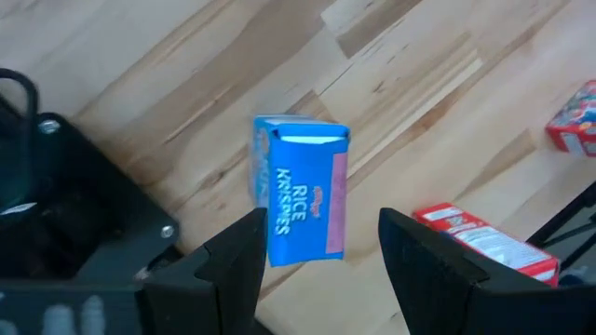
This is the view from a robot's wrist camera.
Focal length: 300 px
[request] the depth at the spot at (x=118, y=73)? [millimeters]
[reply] 219 mm.
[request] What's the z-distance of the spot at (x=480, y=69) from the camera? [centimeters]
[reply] 29.5 cm.
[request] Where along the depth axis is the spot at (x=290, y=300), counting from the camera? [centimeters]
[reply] 31.3 cm.
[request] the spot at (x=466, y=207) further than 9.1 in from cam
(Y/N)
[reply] Y.
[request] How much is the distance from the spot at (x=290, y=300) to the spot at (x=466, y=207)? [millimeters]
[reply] 220 mm.
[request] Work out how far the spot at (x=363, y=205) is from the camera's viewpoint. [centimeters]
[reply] 30.3 cm.
